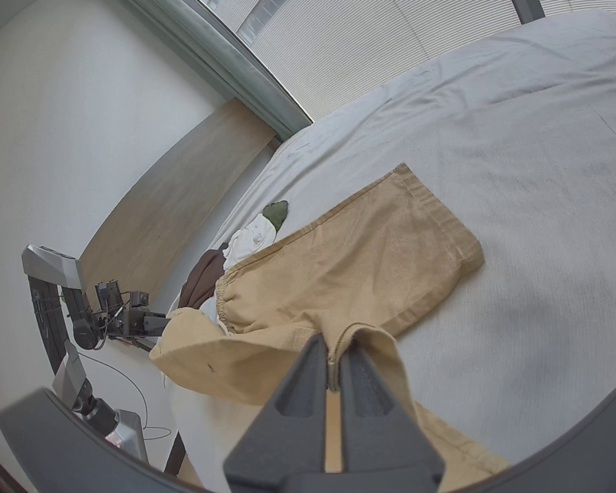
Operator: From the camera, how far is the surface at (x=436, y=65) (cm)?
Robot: Approx. 51.3 centimeters
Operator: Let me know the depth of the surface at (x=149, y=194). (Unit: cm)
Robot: Approx. 89.7 centimeters
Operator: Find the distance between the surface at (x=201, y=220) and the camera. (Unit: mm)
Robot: Approx. 1047 millimeters
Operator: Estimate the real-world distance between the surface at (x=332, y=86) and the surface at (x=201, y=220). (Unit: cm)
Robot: Approx. 108.3 centimeters
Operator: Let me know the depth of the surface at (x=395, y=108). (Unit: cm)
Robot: Approx. 50.6 centimeters
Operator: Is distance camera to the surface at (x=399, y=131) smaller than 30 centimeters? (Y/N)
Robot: N
